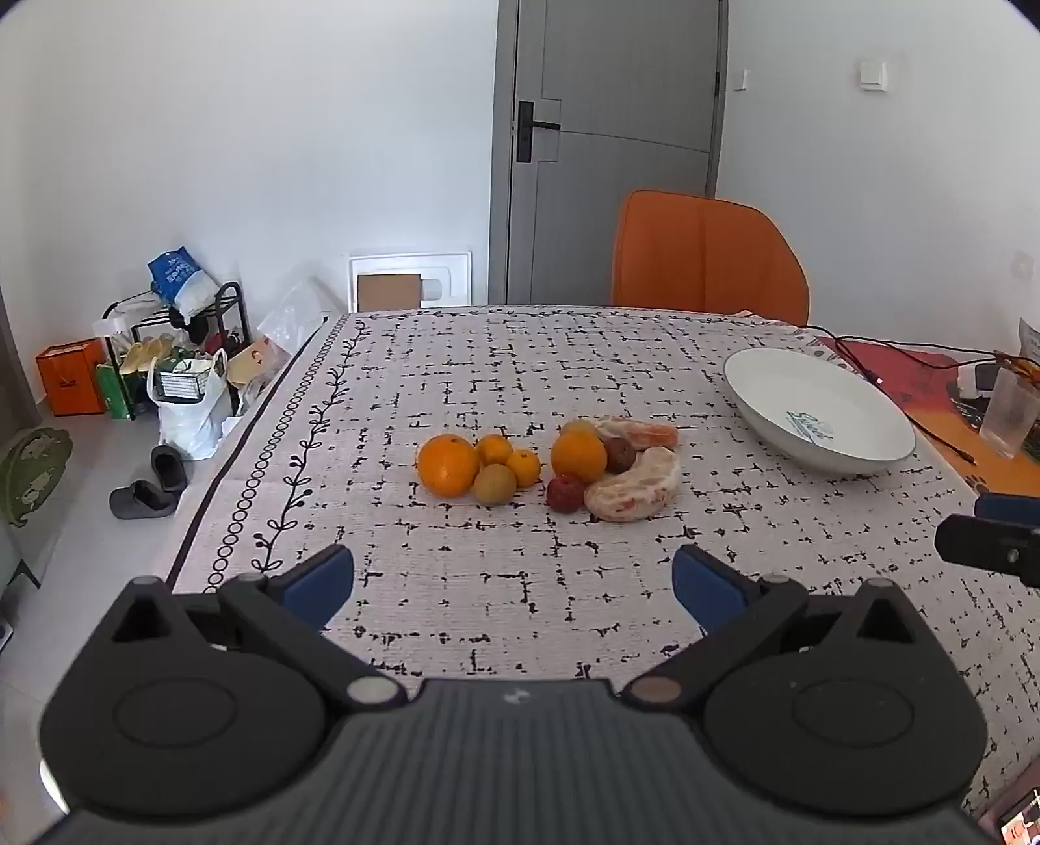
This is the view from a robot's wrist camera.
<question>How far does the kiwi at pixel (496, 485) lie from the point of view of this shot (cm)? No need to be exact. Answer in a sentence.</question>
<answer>I'd estimate 30 centimetres.</answer>
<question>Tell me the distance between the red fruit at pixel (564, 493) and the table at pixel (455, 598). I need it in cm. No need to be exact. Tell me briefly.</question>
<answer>Looks like 10 centimetres.</answer>
